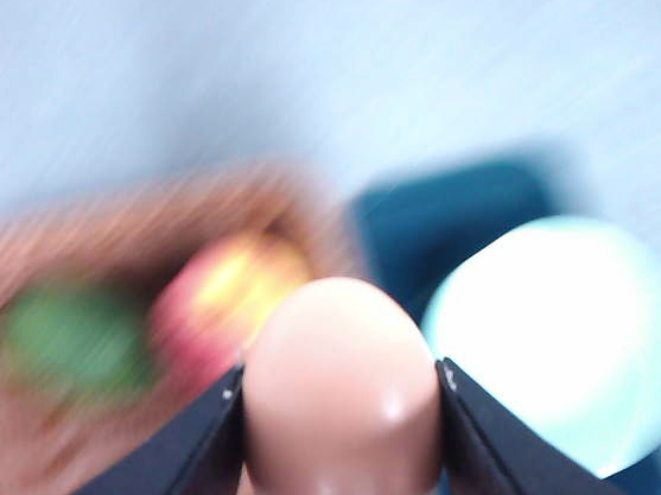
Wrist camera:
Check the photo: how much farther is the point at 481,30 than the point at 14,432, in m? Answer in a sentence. The point at 481,30 is 0.173 m farther back.
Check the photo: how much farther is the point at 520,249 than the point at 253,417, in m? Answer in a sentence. The point at 520,249 is 0.245 m farther back.
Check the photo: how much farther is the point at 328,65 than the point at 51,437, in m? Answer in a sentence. The point at 328,65 is 0.132 m farther back.
